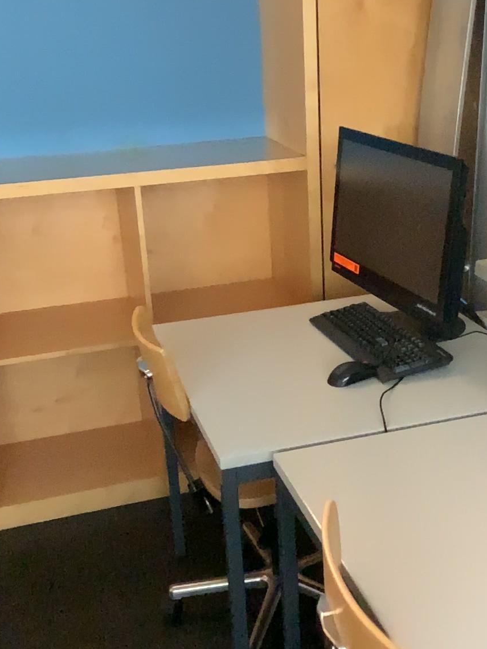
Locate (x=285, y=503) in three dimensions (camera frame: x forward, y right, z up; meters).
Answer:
(1.75, 0.08, -0.35)

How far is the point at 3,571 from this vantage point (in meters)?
2.67

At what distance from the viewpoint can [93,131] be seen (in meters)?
3.02

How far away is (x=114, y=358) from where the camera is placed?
3360 mm

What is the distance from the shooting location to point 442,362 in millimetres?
2077

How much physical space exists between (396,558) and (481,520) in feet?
0.59

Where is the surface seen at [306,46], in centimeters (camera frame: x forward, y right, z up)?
(265, 18, 81)

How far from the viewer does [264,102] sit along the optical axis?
3027 mm

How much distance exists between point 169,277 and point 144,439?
1.92 feet

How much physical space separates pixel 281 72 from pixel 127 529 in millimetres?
1500

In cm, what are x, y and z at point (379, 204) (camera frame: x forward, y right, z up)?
(225, 34, 30)

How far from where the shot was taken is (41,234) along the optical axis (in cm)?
309

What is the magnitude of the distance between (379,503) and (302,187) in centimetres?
150

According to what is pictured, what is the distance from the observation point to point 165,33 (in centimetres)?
298

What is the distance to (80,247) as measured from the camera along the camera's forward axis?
314cm

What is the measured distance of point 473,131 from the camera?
8.70 feet
